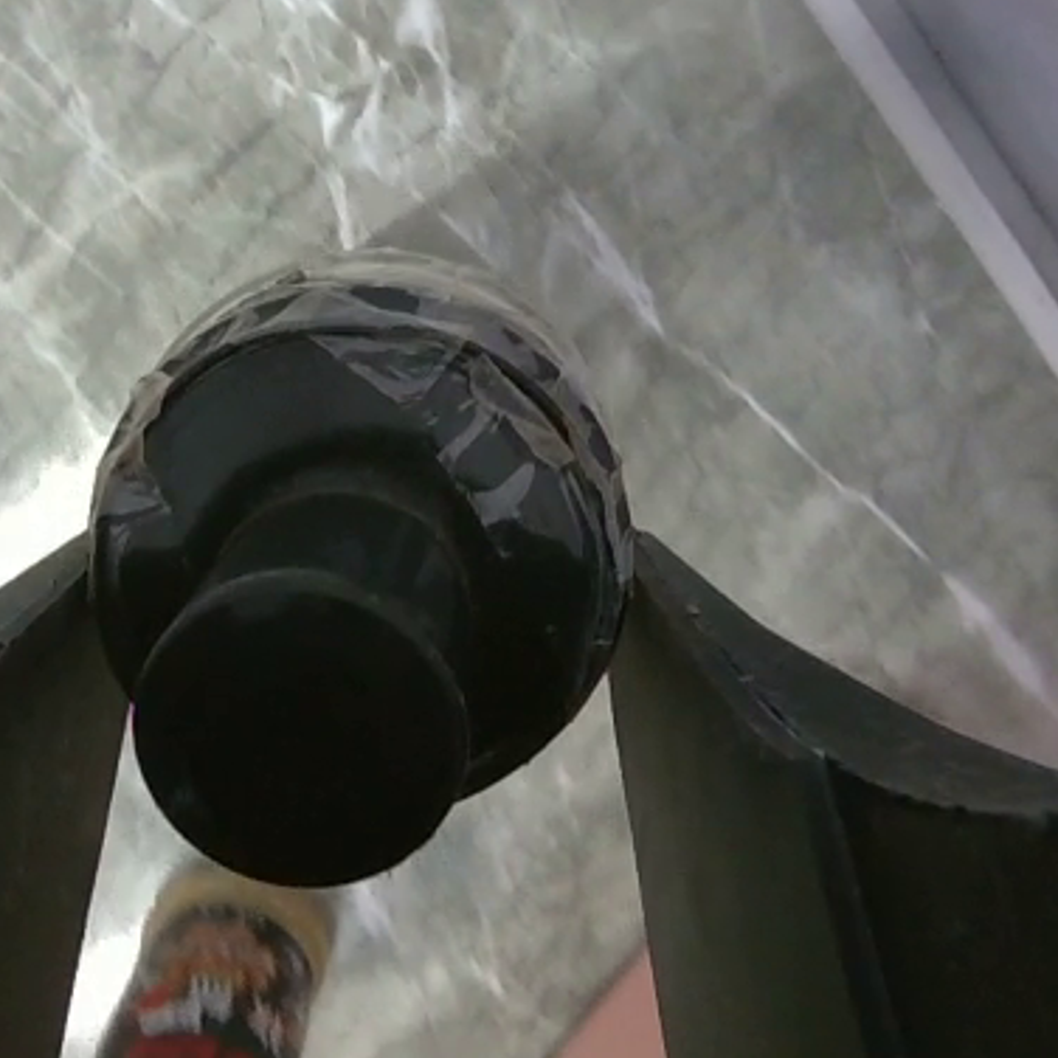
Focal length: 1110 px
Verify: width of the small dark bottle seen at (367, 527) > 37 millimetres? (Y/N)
Y
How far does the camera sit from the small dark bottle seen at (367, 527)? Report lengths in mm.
97 millimetres
